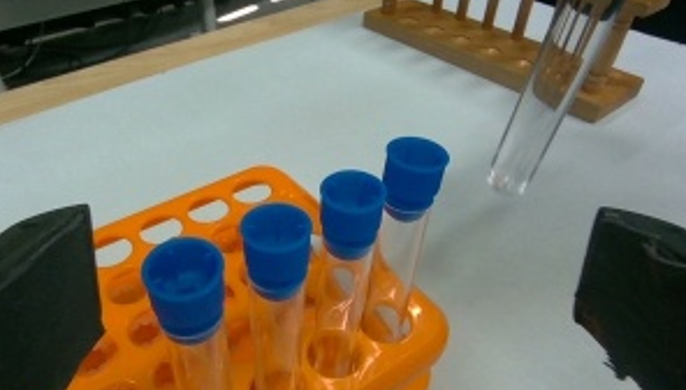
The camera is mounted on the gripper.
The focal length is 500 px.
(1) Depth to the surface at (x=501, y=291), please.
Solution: 25.7 centimetres
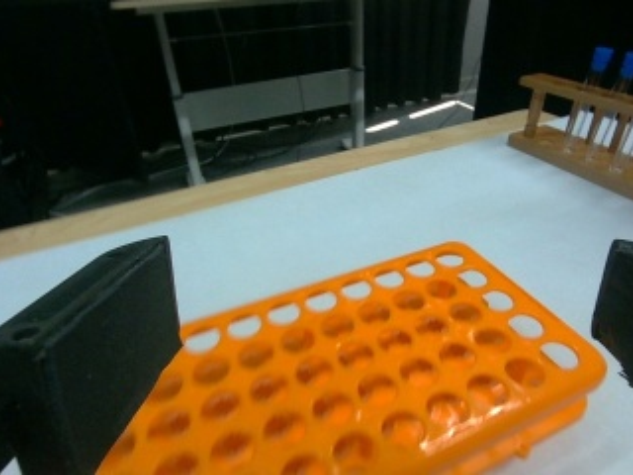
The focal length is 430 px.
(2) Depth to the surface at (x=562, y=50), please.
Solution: 113.7 centimetres
